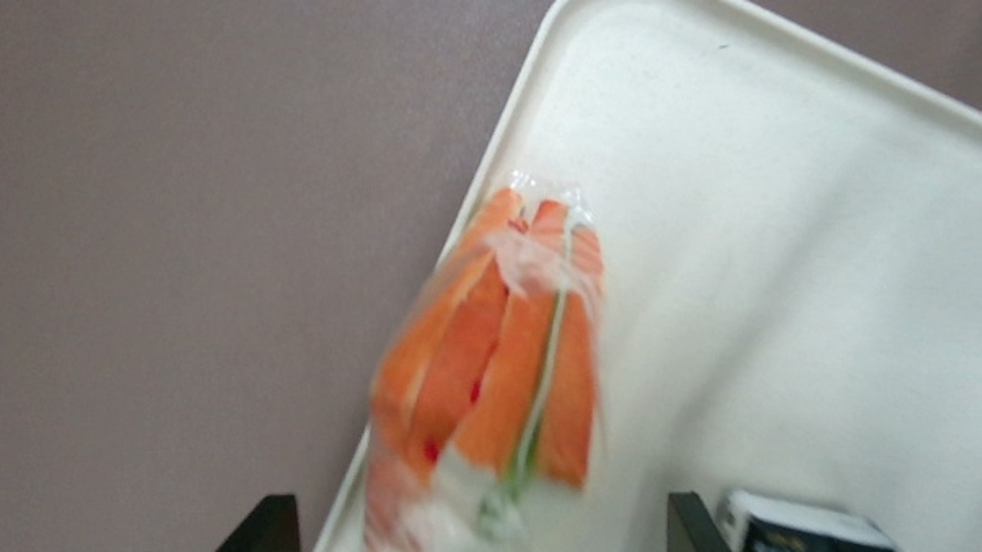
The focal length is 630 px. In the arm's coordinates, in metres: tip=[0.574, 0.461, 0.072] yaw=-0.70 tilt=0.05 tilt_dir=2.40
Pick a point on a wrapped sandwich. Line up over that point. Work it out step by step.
Wrapped sandwich: at (489, 381)
Going straight down, the gripper lands at: (488, 499)
Error right in the picture ~ 0.003 m
Error up in the picture ~ 0.032 m
Picture right, in the arm's axes = (cos(yaw), sin(yaw)) = (cos(-0.70), sin(-0.70)) = (0.765, -0.644)
Picture up, in the arm's axes = (-sin(yaw), cos(yaw)) = (0.644, 0.765)
Move = error right * picture right + error up * picture up = 0.003 * (0.765, -0.644) + 0.032 * (0.644, 0.765) = (0.023, 0.023) m
Goal = tip + move = (0.574, 0.461) + (0.023, 0.023) = (0.597, 0.484) m
Distance to move = sqrt(0.023**2 + 0.023**2) = 0.033 m
Already lined up (within 0.02 m)? 0.033 >= 0.02, so no
